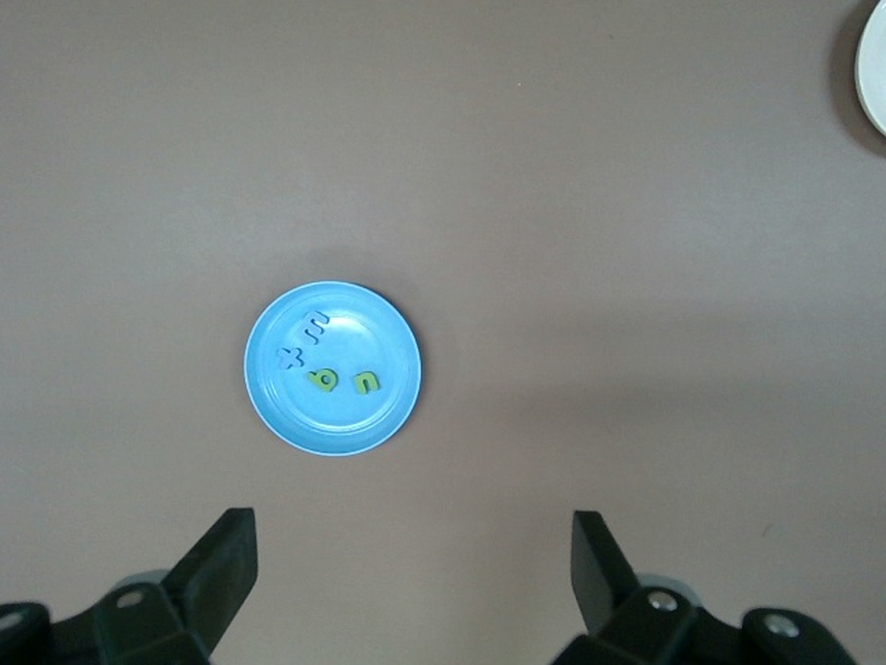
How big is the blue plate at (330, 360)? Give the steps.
True size ≈ 19.9 cm
Edges: (244, 368), (420, 368)
Apparent size = 420 - 244 = 176 px
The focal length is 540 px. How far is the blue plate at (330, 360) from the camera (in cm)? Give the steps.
Distance from the camera = focal length · true size / apparent size = 540 · 19.9 / 176 = 61.1 cm
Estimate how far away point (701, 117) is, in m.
0.59
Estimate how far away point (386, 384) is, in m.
0.62
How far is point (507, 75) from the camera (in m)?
0.58
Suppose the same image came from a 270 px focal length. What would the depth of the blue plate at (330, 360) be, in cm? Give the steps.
Distance from the camera = focal length · true size / apparent size = 270 · 19.9 / 176 = 30.5 cm
